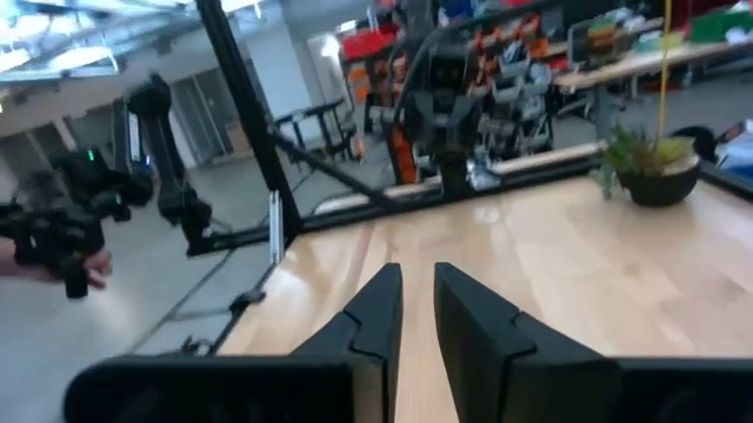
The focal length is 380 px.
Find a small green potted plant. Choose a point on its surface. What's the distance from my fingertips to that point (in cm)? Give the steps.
Where the fingertips would meet: at (415, 278), depth ≈ 10.9 cm
Small green potted plant: at (654, 165), depth ≈ 51.3 cm
Forward = object depth - fingertip depth = 51.3 - 10.9 = 40.4 cm
Right of the fingertips ≈ 36.6 cm
Down from the fingertips ≈ -8.5 cm
Total distance = √(forward² + right² + down²) = √(40.4² + 36.6² + (-8.5)²) = 55.2 cm
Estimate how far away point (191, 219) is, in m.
0.857
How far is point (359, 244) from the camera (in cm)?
70.1
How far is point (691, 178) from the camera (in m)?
0.509
